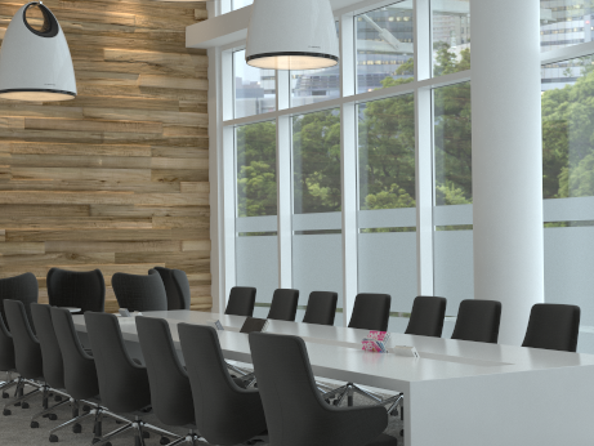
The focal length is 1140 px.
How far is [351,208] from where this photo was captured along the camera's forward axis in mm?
14147

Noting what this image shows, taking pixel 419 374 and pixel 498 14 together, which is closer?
pixel 419 374

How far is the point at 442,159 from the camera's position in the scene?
1262cm

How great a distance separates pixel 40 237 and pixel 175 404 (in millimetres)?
9527

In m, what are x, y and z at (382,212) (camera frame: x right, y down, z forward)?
(1.02, -0.13, 13.68)

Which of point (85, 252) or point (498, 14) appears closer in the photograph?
point (498, 14)

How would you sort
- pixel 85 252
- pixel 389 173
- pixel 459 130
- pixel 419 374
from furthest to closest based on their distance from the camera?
pixel 85 252 > pixel 389 173 > pixel 459 130 > pixel 419 374

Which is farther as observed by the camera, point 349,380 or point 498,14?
point 498,14

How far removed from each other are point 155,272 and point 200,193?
4.68 metres

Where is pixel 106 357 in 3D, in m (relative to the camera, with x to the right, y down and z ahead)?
(-1.23, 0.88, 7.55)

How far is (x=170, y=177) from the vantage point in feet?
55.1

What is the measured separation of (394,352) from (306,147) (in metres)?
8.74

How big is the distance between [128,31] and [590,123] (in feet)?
26.7

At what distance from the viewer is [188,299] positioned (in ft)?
44.6

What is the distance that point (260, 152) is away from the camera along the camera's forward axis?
1621cm

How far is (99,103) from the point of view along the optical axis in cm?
1633

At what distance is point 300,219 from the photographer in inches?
603

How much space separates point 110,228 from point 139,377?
911 cm

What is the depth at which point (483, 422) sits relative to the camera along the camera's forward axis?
5535 millimetres

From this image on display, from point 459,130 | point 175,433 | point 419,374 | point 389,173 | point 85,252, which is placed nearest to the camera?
point 419,374

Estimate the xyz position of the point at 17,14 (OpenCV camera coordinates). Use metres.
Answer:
(-3.05, -2.28, 12.95)

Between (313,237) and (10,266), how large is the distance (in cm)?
415

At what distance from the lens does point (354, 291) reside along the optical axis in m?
14.1
